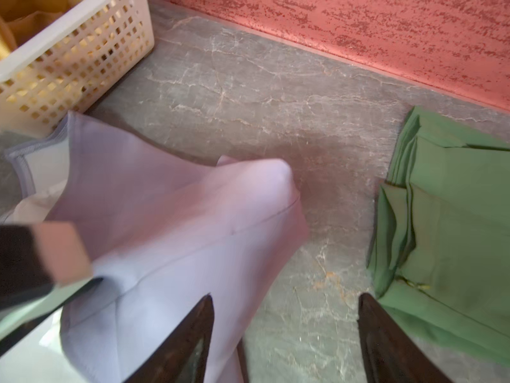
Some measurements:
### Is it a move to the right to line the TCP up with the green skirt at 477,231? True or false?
true

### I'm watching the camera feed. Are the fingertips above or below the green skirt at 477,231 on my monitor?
below

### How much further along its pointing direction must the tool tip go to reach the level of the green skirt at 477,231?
130 millimetres

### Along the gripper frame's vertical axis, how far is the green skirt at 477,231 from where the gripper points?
down by 58 millimetres

